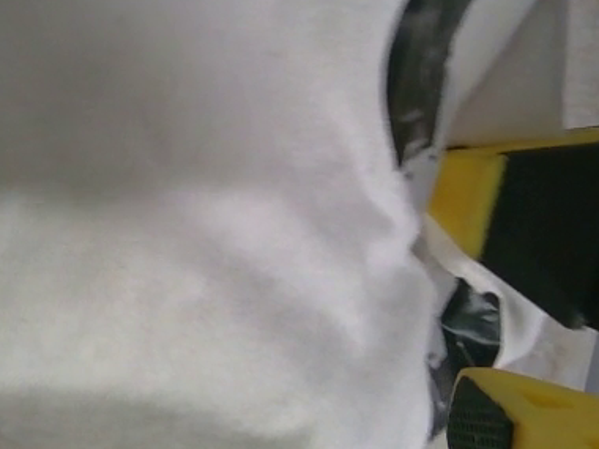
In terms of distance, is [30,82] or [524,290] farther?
[524,290]

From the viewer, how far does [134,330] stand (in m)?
0.11

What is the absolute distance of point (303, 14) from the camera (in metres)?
0.12

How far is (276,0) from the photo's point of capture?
0.393ft

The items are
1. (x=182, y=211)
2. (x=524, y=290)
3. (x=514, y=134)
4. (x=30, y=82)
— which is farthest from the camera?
(x=514, y=134)

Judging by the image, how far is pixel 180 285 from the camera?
11.9cm

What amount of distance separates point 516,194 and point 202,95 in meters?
0.12

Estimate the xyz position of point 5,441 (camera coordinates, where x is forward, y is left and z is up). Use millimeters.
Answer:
(102, 50, -37)

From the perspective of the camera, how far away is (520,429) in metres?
0.08

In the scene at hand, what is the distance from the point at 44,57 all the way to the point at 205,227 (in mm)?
44

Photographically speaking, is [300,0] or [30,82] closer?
[30,82]

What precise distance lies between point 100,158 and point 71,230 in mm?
13

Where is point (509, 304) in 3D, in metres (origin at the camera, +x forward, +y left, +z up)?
(0.254, -0.079, -0.030)

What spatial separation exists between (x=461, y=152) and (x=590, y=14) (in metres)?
0.24

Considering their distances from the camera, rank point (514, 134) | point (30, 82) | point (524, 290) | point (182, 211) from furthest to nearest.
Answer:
point (514, 134) > point (524, 290) > point (182, 211) > point (30, 82)

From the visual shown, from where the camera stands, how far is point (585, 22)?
1.281ft

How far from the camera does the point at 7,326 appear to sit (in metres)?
0.10

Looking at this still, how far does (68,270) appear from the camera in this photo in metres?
0.10

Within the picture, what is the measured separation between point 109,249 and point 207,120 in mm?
31

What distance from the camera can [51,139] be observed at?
0.323 ft

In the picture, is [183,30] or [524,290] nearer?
[183,30]

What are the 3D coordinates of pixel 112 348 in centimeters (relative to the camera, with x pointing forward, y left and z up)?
(11.2, 3.4, -2.3)

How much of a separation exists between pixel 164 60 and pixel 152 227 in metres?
0.03
